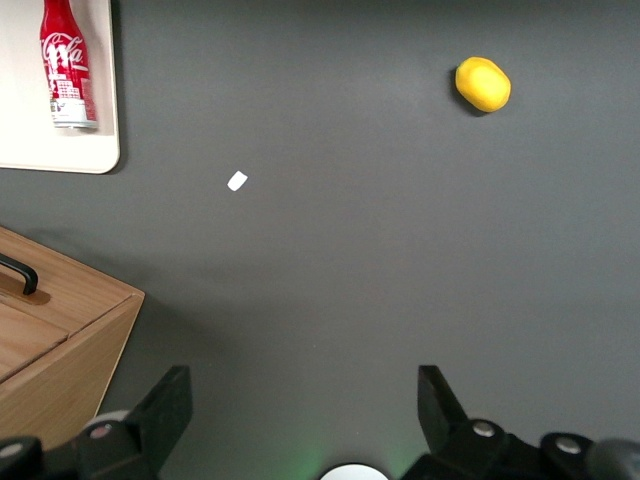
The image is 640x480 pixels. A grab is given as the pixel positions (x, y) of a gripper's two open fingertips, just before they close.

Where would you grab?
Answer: [[455, 110], [505, 63]]

